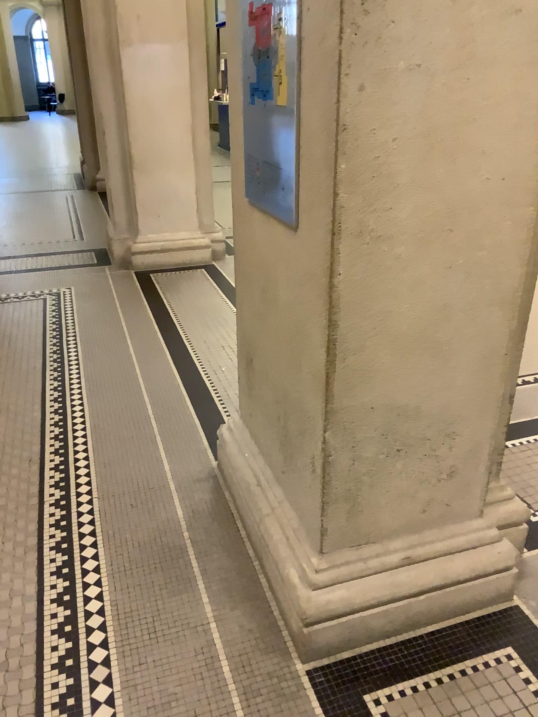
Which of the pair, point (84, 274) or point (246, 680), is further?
point (84, 274)

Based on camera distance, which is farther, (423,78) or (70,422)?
(70,422)

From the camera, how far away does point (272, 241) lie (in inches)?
67.3

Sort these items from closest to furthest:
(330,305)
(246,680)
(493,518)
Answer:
(330,305) → (246,680) → (493,518)

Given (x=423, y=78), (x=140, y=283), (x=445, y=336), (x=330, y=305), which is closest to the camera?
(x=423, y=78)

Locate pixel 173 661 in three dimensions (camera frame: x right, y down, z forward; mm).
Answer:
(-269, 888, 1705)

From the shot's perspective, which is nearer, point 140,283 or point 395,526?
point 395,526

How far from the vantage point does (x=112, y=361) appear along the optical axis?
352 centimetres

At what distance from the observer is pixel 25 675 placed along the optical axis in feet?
5.52

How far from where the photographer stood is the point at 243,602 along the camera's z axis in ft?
6.24

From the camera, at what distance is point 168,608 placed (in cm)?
188

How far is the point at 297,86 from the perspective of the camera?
134 cm

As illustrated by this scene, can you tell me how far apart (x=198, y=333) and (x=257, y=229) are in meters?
2.07

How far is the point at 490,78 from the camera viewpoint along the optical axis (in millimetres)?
1276

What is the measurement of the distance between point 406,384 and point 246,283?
0.76 meters

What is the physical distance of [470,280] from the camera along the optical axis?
1.48 meters

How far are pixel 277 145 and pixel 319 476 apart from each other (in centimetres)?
88

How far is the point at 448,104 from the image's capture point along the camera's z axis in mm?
1270

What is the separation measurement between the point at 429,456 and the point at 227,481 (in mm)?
994

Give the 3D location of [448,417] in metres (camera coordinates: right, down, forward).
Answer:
(0.50, 0.18, 1.65)

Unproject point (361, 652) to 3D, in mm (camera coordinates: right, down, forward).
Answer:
(272, 879, 1735)

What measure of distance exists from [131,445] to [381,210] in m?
1.81

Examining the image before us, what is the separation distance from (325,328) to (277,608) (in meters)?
0.96
